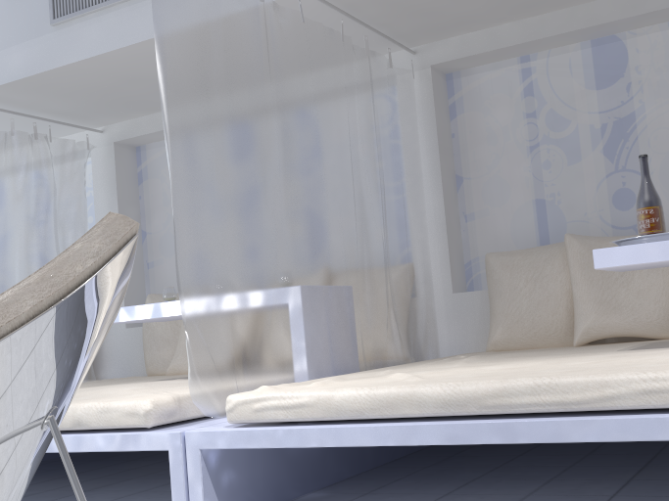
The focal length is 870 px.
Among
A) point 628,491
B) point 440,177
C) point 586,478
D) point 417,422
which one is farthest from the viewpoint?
point 440,177

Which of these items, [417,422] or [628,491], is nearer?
[417,422]

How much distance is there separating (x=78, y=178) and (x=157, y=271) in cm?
75

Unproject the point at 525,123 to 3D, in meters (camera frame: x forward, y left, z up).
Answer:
(4.41, -0.98, 0.65)

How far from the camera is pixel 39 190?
509 cm

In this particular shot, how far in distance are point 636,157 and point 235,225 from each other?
2.16 meters

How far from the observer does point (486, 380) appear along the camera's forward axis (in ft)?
7.21

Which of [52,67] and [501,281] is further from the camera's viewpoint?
[52,67]

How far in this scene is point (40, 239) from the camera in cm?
506

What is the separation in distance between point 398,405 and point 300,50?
5.66 feet

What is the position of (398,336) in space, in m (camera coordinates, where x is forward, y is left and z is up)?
(3.91, -0.29, -0.39)

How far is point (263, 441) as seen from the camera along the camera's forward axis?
2.47 m

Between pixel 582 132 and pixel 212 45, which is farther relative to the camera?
pixel 582 132

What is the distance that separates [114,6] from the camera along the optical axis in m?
4.23

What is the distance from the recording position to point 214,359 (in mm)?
2763

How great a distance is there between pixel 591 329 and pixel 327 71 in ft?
5.22

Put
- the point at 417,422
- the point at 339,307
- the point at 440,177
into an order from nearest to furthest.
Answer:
the point at 417,422, the point at 339,307, the point at 440,177

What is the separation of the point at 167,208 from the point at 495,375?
3.62 meters

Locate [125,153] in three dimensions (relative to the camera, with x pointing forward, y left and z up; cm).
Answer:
(565, 134, 63)

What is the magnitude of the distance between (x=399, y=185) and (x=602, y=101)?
1.09m

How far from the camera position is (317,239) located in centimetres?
342

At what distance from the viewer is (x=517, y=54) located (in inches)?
173

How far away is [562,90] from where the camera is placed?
14.2 feet
